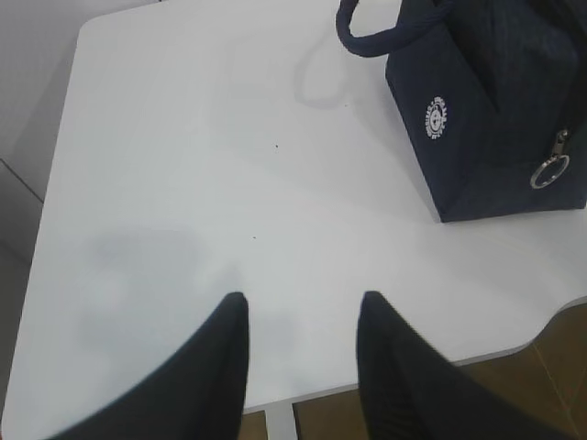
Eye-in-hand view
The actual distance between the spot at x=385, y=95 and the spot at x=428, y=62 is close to 12.2 cm.
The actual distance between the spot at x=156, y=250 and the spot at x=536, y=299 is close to 31.8 cm.
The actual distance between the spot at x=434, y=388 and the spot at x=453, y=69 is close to 30.4 cm.
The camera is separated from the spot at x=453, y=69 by 33.3 cm.
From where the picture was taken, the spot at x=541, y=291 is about 34.1 cm away.
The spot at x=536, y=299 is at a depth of 33.8 cm.
